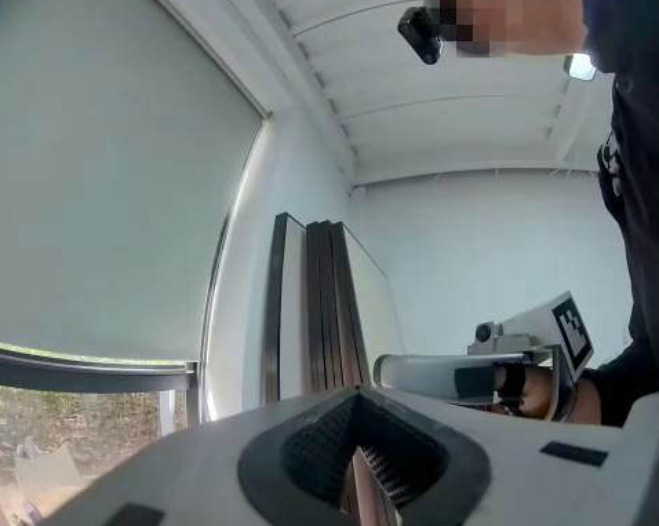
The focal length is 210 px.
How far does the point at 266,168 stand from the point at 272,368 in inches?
37.25

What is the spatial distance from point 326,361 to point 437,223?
1.413 m

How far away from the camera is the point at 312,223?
39.41 inches

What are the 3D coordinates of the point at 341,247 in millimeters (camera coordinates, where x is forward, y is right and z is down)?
(885, 49, -68)

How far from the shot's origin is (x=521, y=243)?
122.1 cm

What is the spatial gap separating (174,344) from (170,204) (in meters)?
0.574

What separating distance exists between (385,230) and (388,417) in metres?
1.773

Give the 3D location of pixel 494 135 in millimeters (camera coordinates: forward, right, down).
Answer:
(1276, 1287, -1084)

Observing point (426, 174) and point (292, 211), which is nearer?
point (292, 211)

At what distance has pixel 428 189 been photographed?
1.717m

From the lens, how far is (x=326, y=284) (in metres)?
0.855

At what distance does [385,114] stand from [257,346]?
1.755 m

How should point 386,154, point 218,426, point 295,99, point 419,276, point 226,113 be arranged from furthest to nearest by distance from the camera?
point 386,154 → point 419,276 → point 295,99 → point 226,113 → point 218,426

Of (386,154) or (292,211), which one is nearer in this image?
(292,211)

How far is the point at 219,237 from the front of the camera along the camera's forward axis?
974 millimetres

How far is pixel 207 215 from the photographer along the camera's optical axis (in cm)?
91.8

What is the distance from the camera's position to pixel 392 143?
1.632 m

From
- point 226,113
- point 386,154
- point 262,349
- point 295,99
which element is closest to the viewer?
point 262,349

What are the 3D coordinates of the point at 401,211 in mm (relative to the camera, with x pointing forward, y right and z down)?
(1749, 625, -464)

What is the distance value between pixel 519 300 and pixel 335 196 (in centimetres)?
157.4

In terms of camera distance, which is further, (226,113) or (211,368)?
(226,113)

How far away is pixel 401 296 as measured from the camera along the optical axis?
1.484m

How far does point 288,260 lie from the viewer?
0.880 meters
